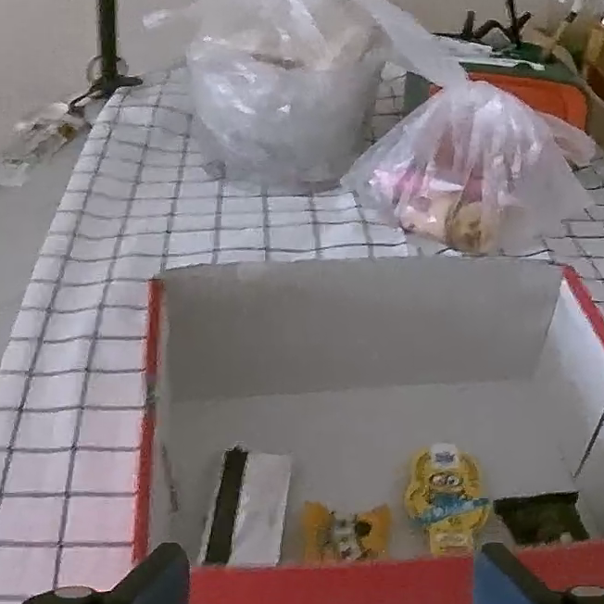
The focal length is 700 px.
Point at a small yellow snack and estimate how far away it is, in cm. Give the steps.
Position in the image: (332, 536)
Endpoints: (303, 533), (388, 533)
Apparent span = 388 - 303 = 85 px
Actual span ≈ 4.9 cm
Distance = focal length × actual span / apparent span = 700 × 4.9 / 85 = 40.4 cm
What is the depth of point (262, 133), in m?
0.662
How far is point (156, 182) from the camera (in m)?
0.717
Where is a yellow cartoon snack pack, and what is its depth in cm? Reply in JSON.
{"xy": [445, 491], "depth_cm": 43.0}
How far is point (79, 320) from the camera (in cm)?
54.2
